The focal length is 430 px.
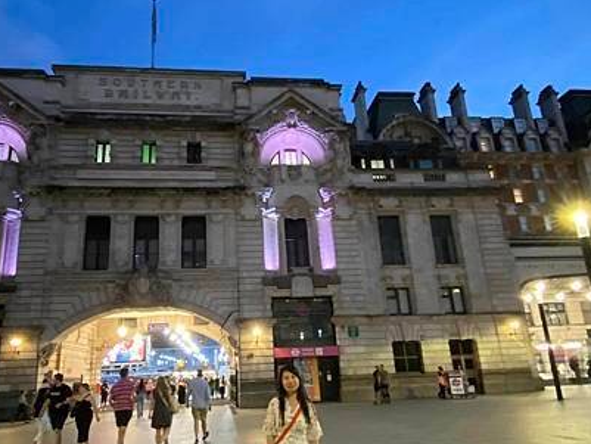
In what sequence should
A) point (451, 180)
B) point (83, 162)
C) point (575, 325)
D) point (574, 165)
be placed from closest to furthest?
1. point (83, 162)
2. point (451, 180)
3. point (575, 325)
4. point (574, 165)

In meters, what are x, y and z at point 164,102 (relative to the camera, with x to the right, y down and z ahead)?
(-8.37, -7.53, 27.08)

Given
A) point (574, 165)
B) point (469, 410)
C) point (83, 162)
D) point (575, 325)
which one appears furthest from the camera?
point (574, 165)

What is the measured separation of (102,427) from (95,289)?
8.07 meters

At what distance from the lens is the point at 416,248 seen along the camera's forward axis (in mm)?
26881

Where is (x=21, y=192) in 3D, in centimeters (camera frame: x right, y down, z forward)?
(-1521, -164, 2276)

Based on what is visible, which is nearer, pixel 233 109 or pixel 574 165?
pixel 233 109

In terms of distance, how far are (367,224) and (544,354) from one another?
80.7 ft

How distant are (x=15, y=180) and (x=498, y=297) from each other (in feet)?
94.9

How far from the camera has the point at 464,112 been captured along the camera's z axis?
5077cm

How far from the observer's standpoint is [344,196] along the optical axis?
26.8 meters

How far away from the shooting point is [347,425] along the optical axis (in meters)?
13.6

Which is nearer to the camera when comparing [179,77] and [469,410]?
[469,410]

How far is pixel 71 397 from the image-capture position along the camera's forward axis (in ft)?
35.9

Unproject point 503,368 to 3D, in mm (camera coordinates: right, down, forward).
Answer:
(11852, 8428, 25334)

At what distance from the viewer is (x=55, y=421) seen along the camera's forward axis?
32.8 ft

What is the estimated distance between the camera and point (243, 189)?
83.2ft

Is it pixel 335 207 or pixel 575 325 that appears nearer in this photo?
pixel 335 207

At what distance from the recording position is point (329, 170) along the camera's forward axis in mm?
27207

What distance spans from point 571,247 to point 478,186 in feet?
22.7

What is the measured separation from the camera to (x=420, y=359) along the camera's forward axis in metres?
24.9

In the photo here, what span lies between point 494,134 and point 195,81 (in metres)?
36.1

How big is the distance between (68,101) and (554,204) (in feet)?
153
